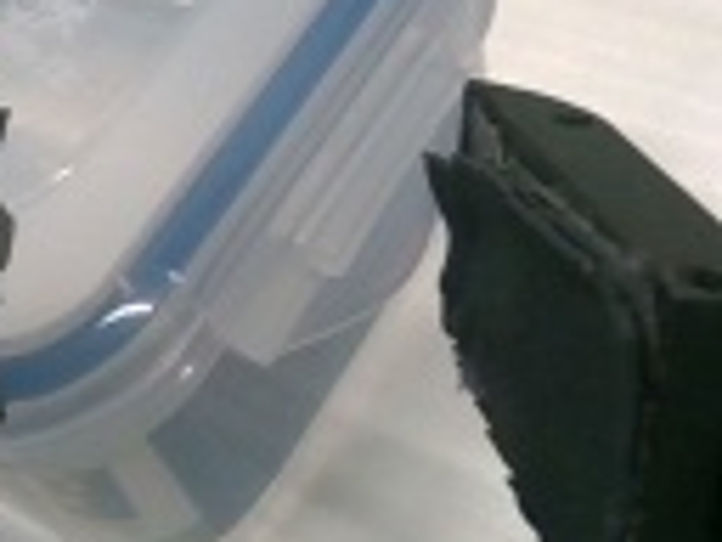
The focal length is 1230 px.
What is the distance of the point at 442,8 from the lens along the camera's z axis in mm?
123

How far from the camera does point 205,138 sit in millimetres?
102

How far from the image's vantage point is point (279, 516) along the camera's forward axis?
13.9cm

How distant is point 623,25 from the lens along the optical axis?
7.16 inches

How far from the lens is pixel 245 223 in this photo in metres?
0.100

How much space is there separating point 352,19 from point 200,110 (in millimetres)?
16

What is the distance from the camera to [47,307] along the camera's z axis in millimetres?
96

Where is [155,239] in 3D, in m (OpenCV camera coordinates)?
(-0.017, -0.002, 0.098)

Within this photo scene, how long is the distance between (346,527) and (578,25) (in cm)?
8.3

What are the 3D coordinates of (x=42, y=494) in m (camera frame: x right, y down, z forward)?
(-0.034, 0.024, 0.129)

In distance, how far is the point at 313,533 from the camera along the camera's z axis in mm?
139

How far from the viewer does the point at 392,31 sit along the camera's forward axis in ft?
0.362

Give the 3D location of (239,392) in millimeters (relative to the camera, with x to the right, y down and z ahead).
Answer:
(-13, 12, 127)

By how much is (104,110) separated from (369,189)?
0.097 ft

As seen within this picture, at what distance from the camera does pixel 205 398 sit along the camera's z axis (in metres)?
0.119
